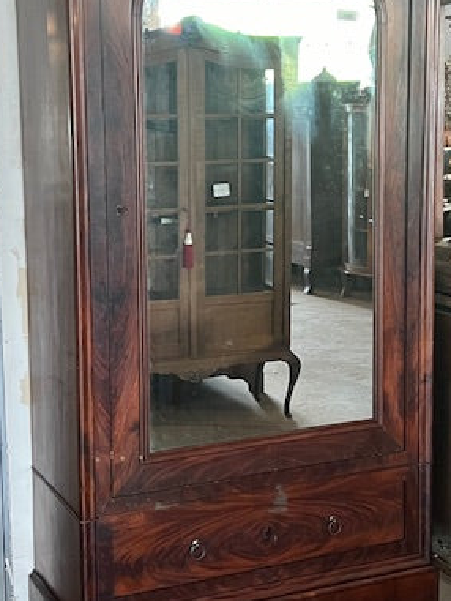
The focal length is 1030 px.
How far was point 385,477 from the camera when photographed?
108 inches

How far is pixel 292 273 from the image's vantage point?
2628 millimetres

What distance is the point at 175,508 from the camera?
98.2 inches

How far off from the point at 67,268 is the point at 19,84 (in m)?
0.59

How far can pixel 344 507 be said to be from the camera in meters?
2.69

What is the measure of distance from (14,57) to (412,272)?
3.87 ft

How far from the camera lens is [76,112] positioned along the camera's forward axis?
7.35 ft

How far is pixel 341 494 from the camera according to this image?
105 inches

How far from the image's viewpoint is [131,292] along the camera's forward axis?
7.79 ft

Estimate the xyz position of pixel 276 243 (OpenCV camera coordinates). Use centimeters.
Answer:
(13, -14, 260)

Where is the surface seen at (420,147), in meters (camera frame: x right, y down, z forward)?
(0.50, -0.39, 2.61)

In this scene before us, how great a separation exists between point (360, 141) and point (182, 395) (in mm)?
780

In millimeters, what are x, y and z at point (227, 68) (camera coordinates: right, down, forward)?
(6, -557, 2442)

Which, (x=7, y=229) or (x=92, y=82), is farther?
(x=7, y=229)

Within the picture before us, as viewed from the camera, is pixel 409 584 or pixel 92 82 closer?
pixel 92 82

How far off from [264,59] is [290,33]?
0.30ft

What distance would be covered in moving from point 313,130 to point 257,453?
0.82 meters

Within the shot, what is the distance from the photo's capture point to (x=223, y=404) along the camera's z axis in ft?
8.35

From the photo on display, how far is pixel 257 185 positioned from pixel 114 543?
93 cm

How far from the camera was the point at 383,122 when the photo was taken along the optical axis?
8.42 ft
